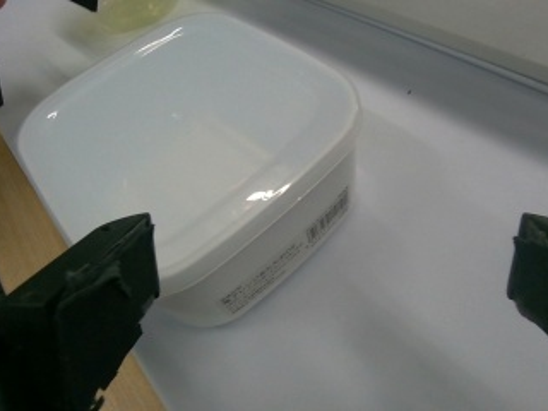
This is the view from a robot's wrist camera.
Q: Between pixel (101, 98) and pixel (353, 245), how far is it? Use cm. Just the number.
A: 13
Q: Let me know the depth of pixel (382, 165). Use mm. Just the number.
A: 195
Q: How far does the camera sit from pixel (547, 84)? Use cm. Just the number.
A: 19
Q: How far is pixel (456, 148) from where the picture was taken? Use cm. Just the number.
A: 19
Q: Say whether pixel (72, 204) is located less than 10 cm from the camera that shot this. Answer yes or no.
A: No
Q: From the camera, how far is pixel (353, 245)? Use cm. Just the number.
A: 17
